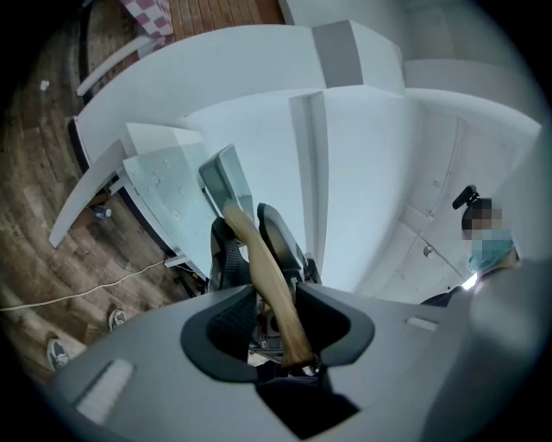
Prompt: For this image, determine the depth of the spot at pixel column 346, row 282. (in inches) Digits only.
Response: 89

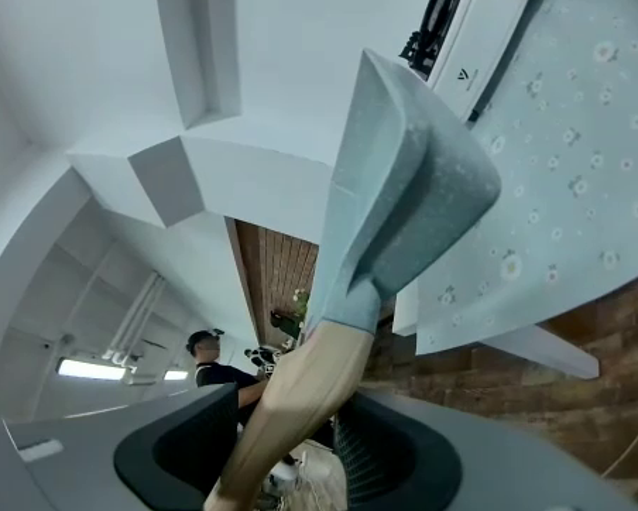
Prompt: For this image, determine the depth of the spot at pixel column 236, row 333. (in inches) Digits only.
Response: 164

